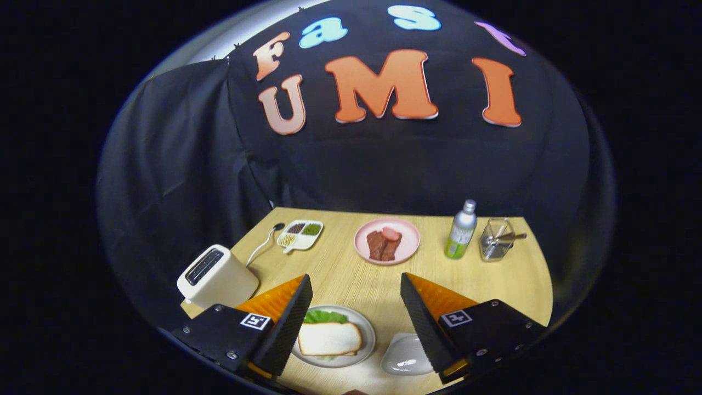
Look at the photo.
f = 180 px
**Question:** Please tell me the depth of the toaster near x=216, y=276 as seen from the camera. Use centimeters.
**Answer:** Roughly 29.6 centimeters from the viewpoint.

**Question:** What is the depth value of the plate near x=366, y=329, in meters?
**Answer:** It's roughly 0.288 meters from the lens.

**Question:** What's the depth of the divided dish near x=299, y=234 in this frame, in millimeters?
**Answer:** 634 millimeters from the camera.

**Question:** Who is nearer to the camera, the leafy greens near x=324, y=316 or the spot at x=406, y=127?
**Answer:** Going with the leafy greens near x=324, y=316.

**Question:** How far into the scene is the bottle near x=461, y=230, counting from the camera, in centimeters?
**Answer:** The camera is 36.3 centimeters from the bottle near x=461, y=230.

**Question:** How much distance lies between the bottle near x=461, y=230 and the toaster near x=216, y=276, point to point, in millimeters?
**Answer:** About 594 millimeters apart.

